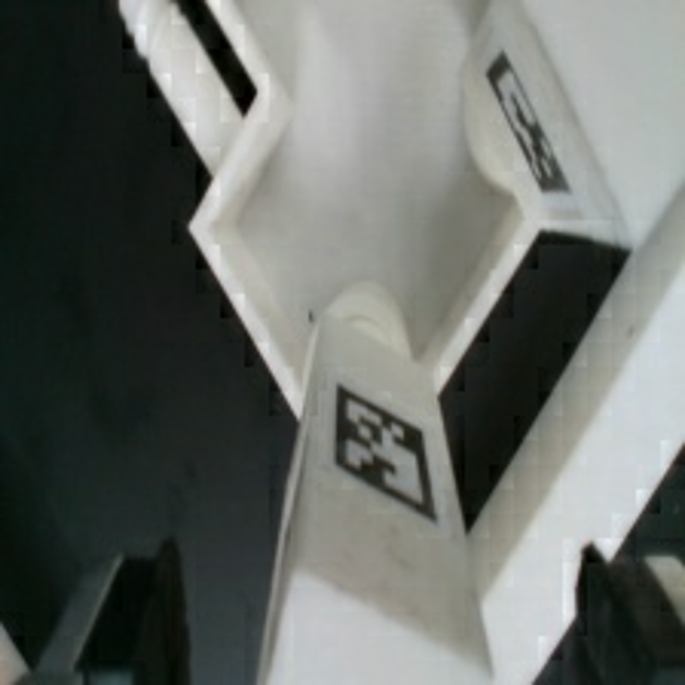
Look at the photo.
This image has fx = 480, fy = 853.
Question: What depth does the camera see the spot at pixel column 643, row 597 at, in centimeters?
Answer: Looks like 7.3 centimeters.

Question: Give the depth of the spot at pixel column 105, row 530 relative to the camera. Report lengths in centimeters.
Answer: It's about 18.0 centimeters away.

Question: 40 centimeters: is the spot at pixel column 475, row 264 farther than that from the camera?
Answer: No

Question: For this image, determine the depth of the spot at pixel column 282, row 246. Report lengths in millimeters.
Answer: It's 165 millimeters away.

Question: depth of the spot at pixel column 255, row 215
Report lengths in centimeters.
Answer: It's 16.6 centimeters away.

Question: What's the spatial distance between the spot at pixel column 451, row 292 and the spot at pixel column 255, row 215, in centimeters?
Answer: It's about 6.8 centimeters.

